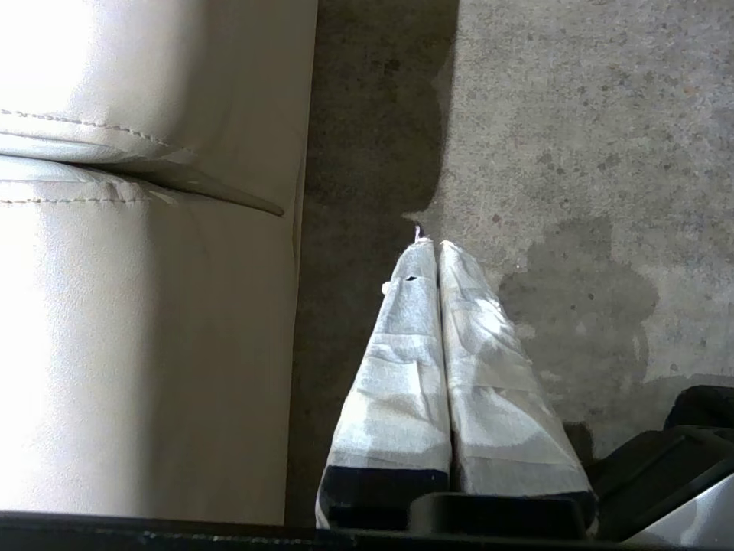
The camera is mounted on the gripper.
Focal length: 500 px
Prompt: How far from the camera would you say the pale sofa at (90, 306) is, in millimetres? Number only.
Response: 160

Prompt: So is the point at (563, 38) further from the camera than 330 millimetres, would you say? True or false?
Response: true

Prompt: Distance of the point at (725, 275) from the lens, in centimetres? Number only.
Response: 54.5

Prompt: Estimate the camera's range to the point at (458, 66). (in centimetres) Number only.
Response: 56.1

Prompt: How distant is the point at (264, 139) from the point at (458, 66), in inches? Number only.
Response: 13.9

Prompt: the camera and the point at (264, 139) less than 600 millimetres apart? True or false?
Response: true

